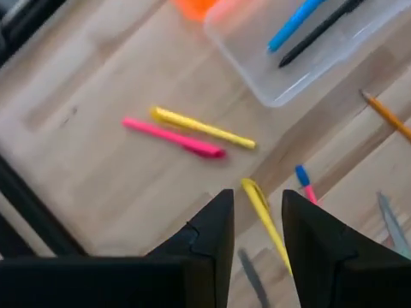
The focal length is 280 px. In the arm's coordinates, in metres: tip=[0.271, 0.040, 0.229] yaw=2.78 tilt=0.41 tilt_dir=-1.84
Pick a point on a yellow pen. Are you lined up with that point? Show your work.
Yellow pen: at (264, 217)
Where the gripper would land: (253, 182)
Gap right in the image: about 0.014 m
Gap up in the image: about -0.043 m
Image right, in the arm's axes = (cos(yaw), sin(yaw)) = (cos(2.78), sin(2.78)) = (-0.935, 0.354)
Image up, in the arm's axes = (-sin(yaw), cos(yaw)) = (-0.354, -0.935)
Move = gap right * image right + gap up * image up = 0.014 * (-0.935, 0.354) + (-0.043) * (-0.354, -0.935) = (0.002, 0.045) m
Goal = tip + move = (0.271, 0.040) + (0.002, 0.045) = (0.273, 0.085) m
Distance to move = sqrt(0.002^2 + 0.045^2) = 0.045 m
Lined up (within 0.02 m)? 0.045 >= 0.02, so no
